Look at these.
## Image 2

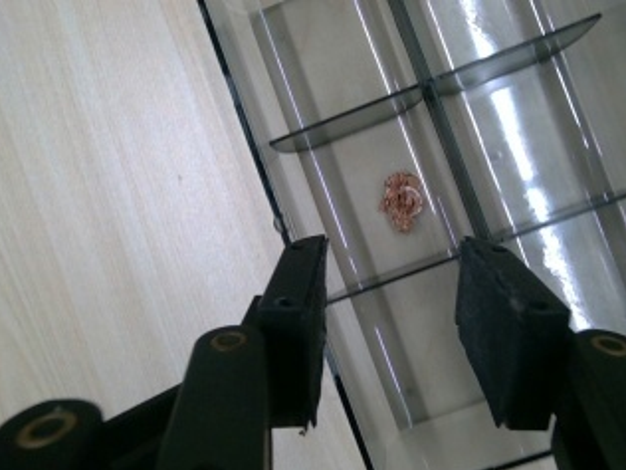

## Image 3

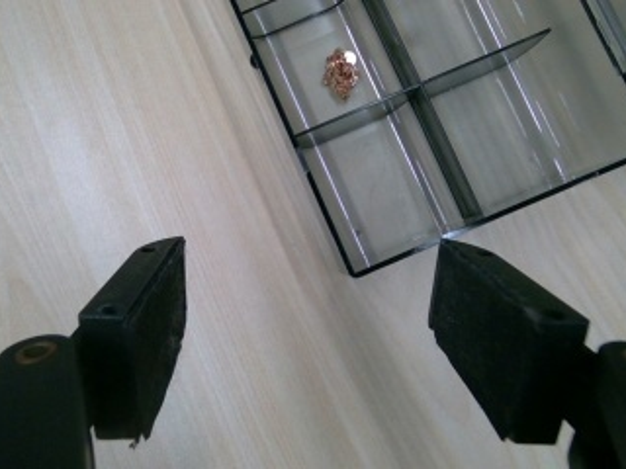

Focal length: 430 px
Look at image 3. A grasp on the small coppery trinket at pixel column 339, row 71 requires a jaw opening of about 0.6 inches.
